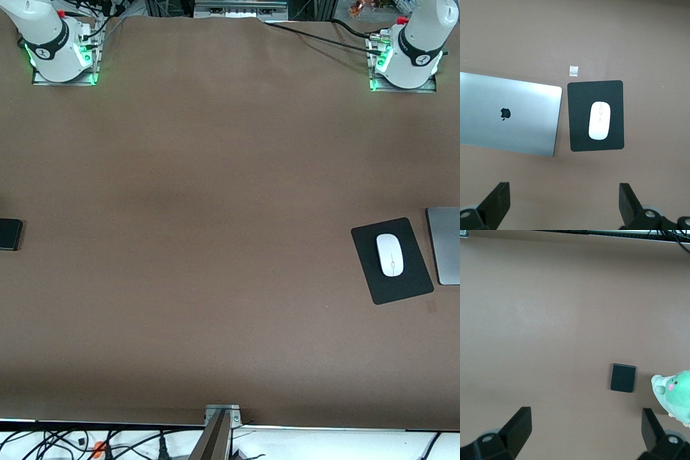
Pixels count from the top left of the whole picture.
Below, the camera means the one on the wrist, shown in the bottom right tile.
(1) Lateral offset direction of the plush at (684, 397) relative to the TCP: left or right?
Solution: right
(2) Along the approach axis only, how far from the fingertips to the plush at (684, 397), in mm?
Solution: 249
